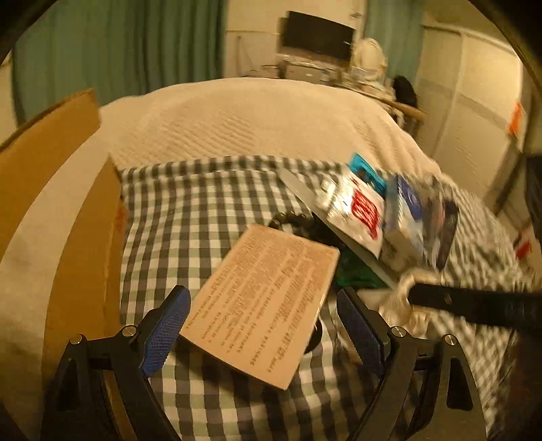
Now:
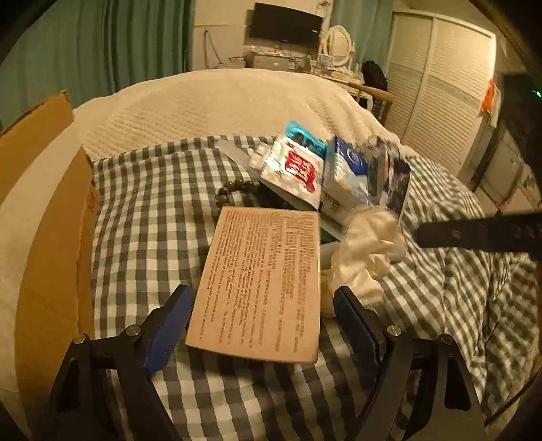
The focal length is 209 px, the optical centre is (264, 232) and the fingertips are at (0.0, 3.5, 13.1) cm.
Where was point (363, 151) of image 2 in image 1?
[417, 190]
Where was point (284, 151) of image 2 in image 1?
[350, 189]
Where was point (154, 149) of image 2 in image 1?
[193, 164]
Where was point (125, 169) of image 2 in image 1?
[159, 183]
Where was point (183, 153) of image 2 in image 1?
[226, 173]
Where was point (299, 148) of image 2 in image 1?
[363, 186]
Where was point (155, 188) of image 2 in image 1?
[195, 212]
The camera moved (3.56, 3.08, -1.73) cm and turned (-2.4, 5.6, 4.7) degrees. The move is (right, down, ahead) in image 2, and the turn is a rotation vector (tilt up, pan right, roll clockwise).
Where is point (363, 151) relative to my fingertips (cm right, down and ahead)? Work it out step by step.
In image 1: (417, 190)
Lens distortion: too large to triangulate
Depth by eye ≈ 19.5 cm
Right of the camera ≈ 10.6 cm
Down from the camera ≈ -8.7 cm
From the fingertips = (right, down, depth) − fingertips = (10.6, -8.7, 19.5) − (0.0, 3.5, 13.1) = (10.6, -12.2, 6.4) cm
If I closed now, would that point be between the fingertips? no
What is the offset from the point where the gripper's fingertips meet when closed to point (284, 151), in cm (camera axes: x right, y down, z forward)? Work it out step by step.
In image 1: (350, 189)
Lens distortion: too large to triangulate
Depth by eye ≈ 19.1 cm
Right of the camera ≈ 1.9 cm
Down from the camera ≈ -7.8 cm
From the fingertips = (right, down, depth) − fingertips = (1.9, -7.8, 19.1) − (0.0, 3.5, 13.1) = (1.9, -11.3, 6.0) cm
If I closed now, would that point be between the fingertips? no
